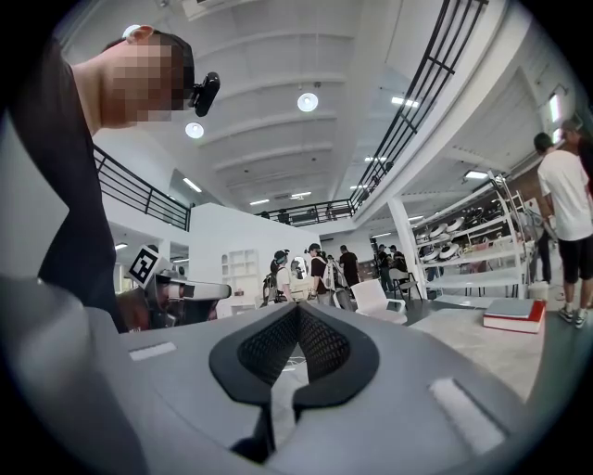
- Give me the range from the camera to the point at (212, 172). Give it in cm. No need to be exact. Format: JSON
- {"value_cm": 558}
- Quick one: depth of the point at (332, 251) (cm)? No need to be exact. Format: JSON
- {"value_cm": 557}
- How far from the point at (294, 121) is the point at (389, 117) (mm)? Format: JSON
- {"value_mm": 3660}
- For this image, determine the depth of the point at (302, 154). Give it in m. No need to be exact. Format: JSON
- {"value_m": 5.75}
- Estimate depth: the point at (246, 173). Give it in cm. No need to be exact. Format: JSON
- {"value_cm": 623}
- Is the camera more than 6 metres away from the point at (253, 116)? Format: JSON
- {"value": false}
